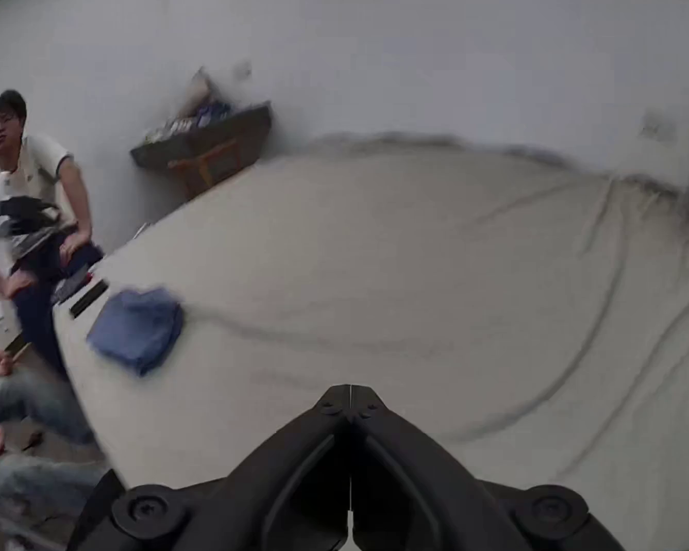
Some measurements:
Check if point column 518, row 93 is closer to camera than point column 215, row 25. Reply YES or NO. YES
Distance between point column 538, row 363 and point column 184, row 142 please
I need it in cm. Roughly 160.2 cm in a straight line.
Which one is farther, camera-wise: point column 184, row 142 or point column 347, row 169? Looks like point column 184, row 142.
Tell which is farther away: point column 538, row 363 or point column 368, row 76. Farther: point column 368, row 76
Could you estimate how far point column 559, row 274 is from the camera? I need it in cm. Maybe 46.8 cm.
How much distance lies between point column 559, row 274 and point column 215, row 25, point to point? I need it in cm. That's roughly 220.8 cm.
